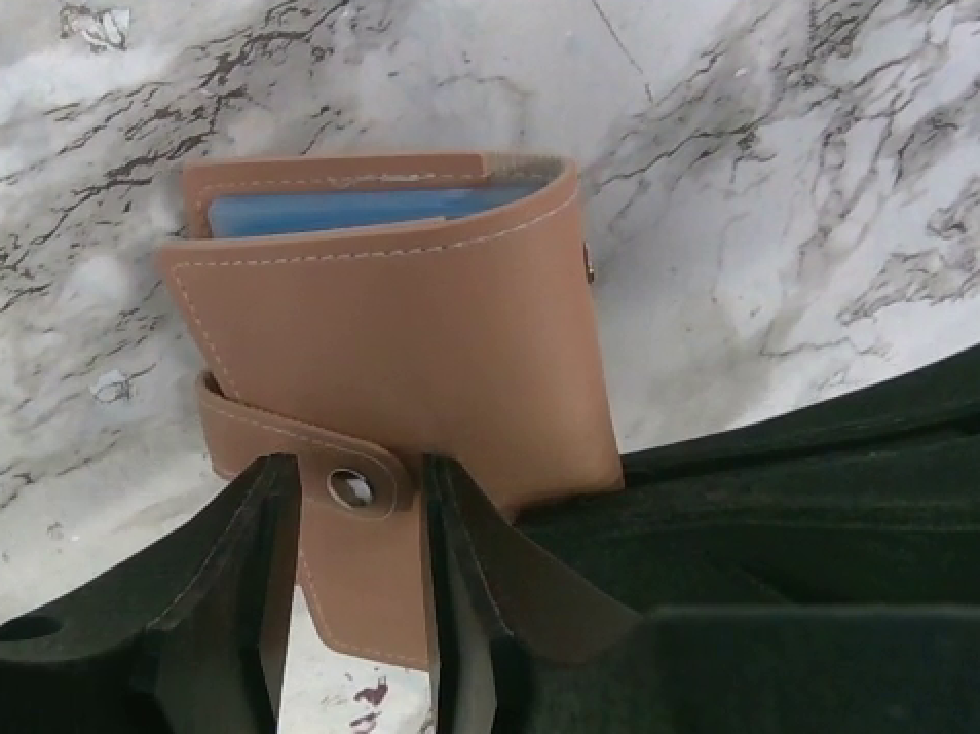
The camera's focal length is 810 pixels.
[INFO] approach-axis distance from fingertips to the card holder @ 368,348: 0.8 cm.
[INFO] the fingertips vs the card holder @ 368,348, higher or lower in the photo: Lower.
